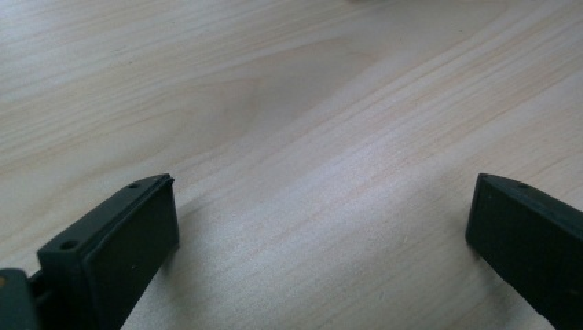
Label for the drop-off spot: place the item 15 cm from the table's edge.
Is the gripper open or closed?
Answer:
The gripper is open.
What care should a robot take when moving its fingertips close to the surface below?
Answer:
Avoid scraping or pressing hard
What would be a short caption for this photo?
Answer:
Black gripper fingers above pale wood grain
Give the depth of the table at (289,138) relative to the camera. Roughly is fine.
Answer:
0.11m
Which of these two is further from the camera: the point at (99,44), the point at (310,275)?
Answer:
the point at (99,44)
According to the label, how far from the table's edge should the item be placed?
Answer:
It should be placed 15 cm from the table's edge.
